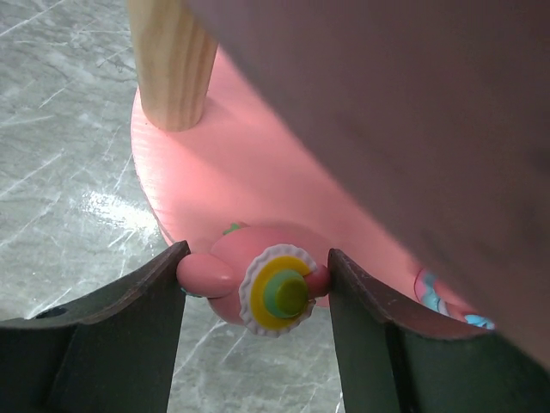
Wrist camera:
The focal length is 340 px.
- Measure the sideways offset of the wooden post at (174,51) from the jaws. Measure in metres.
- It's 0.027 m left.
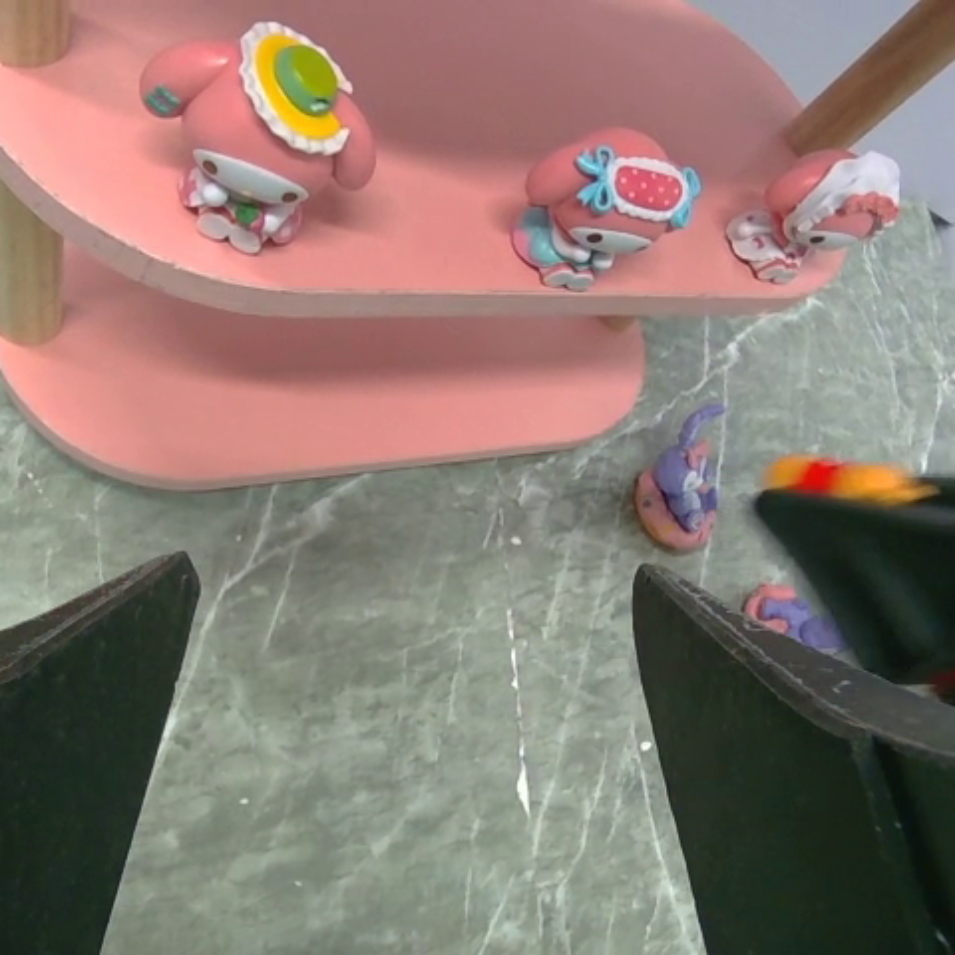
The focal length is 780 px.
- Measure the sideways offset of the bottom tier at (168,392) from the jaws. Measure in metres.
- It's 0.130 m left.
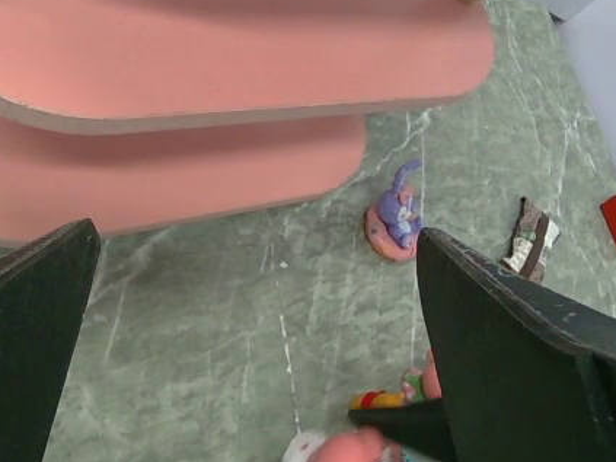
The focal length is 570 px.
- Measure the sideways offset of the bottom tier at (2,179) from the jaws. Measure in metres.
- It's 0.177 m left.
